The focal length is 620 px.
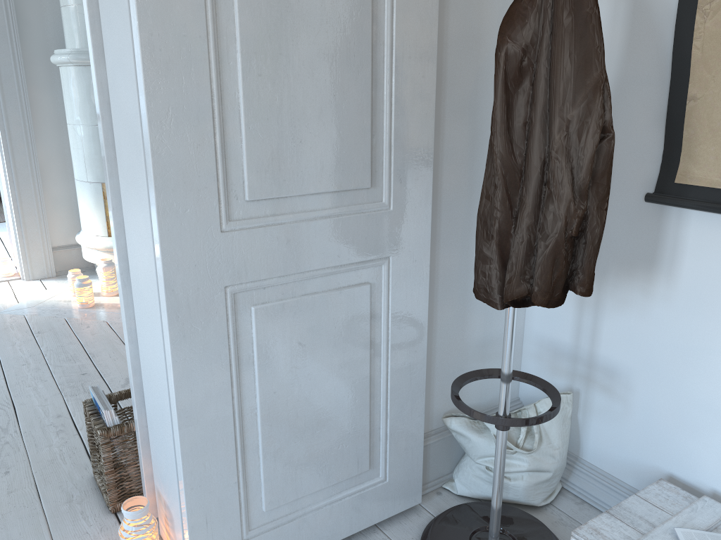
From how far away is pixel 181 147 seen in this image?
115 cm

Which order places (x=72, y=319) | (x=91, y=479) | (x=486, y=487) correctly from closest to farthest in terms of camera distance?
1. (x=486, y=487)
2. (x=91, y=479)
3. (x=72, y=319)

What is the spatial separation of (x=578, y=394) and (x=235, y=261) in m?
1.13

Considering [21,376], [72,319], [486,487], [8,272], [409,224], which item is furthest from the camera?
[8,272]

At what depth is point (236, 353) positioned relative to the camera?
132 cm

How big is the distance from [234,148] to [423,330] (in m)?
0.69

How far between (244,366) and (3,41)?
316 centimetres

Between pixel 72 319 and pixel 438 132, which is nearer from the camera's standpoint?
pixel 438 132

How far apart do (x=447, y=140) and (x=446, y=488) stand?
40.1 inches

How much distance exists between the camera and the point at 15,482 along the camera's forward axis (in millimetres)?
1905

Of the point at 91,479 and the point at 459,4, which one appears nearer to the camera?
the point at 459,4

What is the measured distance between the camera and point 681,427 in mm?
1592

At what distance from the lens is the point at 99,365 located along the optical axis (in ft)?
8.88

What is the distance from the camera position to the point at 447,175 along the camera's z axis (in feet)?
5.38

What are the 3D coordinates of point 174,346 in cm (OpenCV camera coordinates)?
(-37, 13, 124)

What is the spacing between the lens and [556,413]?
1.40 metres

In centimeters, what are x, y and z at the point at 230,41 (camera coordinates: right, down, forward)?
(-24, -45, 116)

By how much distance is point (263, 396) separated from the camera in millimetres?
1385

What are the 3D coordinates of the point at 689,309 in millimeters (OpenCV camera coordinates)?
(802, 69, 1521)

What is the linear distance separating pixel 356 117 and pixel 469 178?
46 centimetres

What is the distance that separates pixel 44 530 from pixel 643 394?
5.45ft

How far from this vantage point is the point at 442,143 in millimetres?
1603

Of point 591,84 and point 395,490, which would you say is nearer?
point 591,84
